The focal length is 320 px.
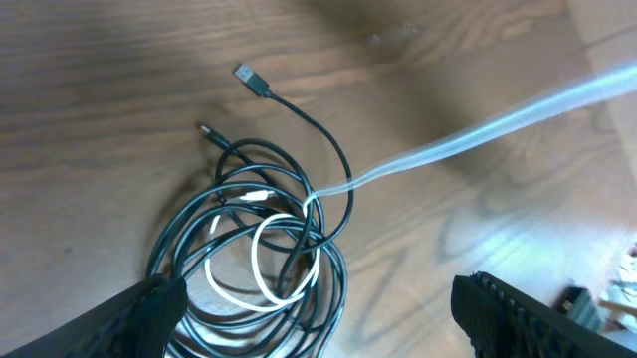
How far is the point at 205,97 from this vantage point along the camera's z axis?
0.876 feet

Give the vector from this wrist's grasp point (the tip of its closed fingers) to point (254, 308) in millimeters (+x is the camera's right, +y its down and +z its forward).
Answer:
(-52, 69, 162)

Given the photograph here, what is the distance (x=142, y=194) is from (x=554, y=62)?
693 millimetres

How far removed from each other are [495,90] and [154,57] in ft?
1.467

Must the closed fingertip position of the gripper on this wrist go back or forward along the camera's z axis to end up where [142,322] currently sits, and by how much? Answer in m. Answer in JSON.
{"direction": "back", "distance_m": 0.018}

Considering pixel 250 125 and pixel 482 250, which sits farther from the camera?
pixel 482 250

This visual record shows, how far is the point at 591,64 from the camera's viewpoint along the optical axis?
0.662 m

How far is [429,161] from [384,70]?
11.9cm

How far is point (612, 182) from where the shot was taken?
61.8 cm

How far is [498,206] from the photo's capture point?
433mm

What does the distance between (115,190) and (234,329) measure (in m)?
0.135

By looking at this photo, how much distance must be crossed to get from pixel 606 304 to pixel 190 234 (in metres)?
0.662

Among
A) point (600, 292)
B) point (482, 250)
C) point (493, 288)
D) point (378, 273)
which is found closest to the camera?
point (493, 288)

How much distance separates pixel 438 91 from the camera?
1.350 ft

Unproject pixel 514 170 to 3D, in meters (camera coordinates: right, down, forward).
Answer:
(0.279, -0.014, 0.465)

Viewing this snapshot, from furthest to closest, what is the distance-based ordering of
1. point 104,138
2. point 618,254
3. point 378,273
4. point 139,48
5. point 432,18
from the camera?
point 618,254, point 432,18, point 378,273, point 139,48, point 104,138

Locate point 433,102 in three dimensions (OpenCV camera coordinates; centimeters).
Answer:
(14.0, -9.6, 40.3)

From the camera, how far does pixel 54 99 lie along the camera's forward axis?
0.217m

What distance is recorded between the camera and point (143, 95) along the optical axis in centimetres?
24.5

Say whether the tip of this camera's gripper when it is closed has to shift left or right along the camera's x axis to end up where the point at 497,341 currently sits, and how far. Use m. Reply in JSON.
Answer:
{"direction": "right", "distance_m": 0.043}

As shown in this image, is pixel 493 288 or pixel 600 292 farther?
pixel 600 292

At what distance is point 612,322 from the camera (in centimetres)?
52.5

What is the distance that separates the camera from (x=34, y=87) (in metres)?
0.213

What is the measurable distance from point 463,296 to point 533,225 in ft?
1.519

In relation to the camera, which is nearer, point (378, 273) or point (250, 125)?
point (250, 125)

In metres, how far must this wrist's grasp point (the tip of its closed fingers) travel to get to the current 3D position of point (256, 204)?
0.177

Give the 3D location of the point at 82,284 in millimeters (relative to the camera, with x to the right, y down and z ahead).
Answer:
(-156, 69, 209)
